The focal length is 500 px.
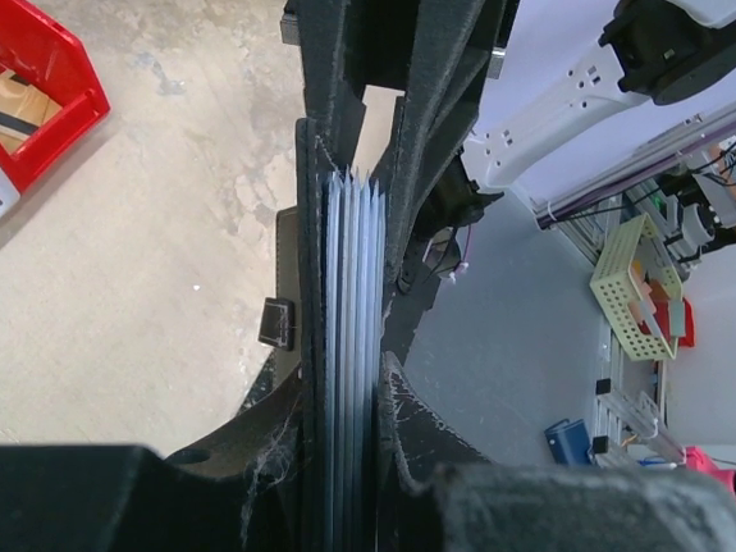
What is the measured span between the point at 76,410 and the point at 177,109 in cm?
32.2

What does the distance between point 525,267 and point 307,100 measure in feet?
2.571

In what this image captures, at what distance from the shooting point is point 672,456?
2.999 feet

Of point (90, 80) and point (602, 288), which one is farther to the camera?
point (602, 288)

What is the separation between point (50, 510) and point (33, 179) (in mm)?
451

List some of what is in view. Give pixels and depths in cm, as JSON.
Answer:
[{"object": "red tray", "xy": [27, 72], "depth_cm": 43.9}]

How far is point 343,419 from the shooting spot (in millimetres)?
98

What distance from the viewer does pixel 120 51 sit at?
522mm

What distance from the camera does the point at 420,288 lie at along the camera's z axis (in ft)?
2.192

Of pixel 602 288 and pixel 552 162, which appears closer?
pixel 552 162

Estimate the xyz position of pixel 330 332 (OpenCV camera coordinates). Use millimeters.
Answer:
(-7, 11, 99)

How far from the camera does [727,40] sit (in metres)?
0.366

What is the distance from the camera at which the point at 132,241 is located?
461 millimetres

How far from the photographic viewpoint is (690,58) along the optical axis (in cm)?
38.7

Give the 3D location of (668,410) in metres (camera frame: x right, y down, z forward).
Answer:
(1.650, 0.737, 2.656)

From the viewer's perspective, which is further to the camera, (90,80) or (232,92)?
(232,92)

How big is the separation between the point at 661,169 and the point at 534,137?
0.425 meters

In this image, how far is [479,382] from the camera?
26.65 inches
